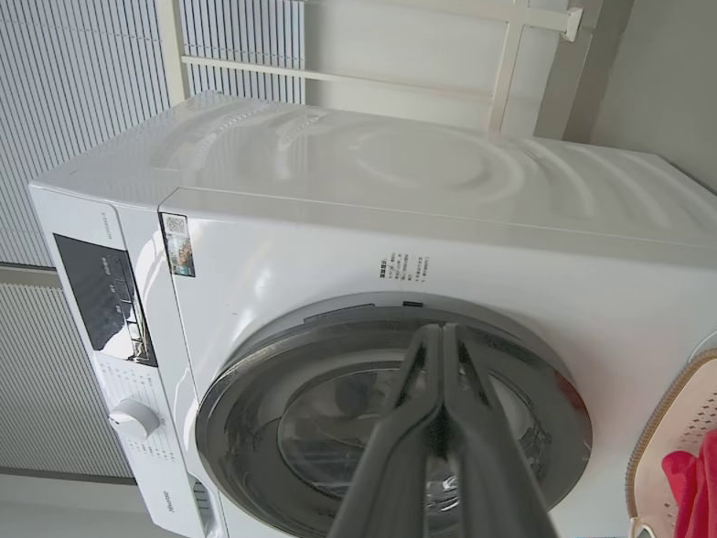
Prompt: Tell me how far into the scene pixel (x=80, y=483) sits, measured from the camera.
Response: Estimated at 238.5 centimetres.

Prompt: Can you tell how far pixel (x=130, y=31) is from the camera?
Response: I'd estimate 140.3 centimetres.

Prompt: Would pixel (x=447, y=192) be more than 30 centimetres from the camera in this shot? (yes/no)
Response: Yes

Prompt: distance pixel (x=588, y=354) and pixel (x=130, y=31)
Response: I get 149.4 centimetres.

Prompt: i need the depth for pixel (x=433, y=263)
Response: Around 44.3 centimetres.

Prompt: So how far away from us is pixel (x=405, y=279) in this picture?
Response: It's roughly 45.6 centimetres from the lens.

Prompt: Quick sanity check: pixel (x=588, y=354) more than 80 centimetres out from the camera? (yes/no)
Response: No

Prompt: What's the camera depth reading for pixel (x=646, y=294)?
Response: It's roughly 43.7 centimetres from the lens.

